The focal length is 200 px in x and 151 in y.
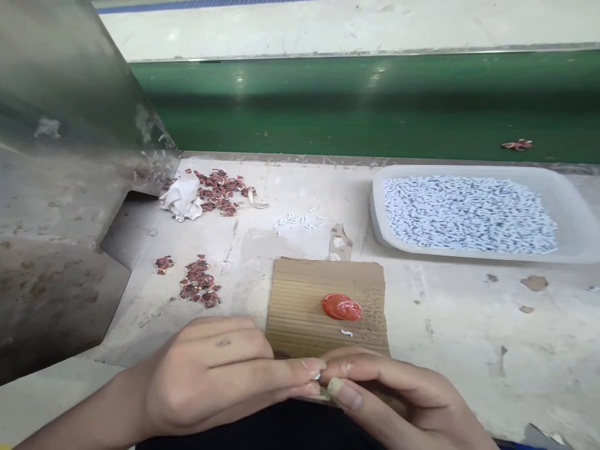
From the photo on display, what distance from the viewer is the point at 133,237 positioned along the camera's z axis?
24.9 cm

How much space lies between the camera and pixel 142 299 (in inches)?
8.58

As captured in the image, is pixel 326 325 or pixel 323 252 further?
pixel 323 252

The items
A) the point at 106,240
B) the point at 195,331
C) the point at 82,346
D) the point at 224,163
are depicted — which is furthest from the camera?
the point at 224,163

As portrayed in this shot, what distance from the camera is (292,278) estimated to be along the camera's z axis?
27.0 centimetres

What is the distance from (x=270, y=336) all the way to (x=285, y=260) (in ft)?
0.40

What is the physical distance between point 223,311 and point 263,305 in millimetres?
53

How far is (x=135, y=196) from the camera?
27.4 centimetres

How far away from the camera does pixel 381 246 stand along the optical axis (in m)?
0.32

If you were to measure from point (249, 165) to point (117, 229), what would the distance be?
265 mm

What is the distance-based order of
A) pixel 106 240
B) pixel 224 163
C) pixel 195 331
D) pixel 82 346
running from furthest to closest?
pixel 224 163, pixel 106 240, pixel 82 346, pixel 195 331

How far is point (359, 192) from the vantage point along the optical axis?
13.87 inches

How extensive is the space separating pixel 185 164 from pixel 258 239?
0.23 metres

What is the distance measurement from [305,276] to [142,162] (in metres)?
0.30

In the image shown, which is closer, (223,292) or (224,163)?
(223,292)

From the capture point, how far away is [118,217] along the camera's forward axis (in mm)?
258

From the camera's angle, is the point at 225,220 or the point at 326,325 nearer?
the point at 326,325

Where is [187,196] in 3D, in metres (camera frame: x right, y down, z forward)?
(-0.157, -0.055, 0.251)

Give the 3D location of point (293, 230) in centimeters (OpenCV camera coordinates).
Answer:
(-1.0, 1.1, 30.3)

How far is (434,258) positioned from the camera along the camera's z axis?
0.33 meters

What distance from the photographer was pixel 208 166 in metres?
0.32

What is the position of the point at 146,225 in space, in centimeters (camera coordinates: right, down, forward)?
(-24.0, 0.0, 26.1)

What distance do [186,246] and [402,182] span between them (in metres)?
0.33
